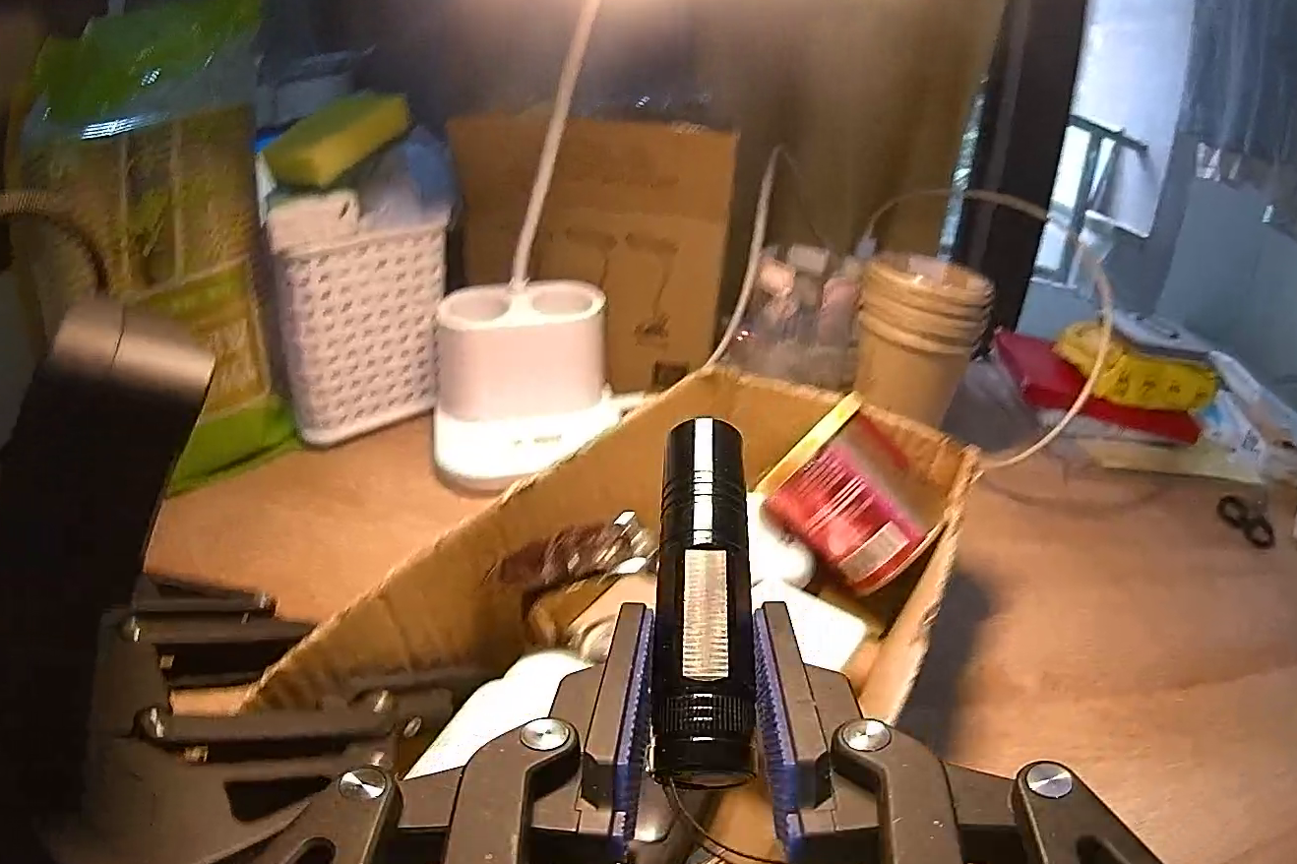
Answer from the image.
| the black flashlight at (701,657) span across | 19 mm |
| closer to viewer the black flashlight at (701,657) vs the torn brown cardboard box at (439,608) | the black flashlight |
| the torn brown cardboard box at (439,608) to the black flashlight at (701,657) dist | 97 mm |
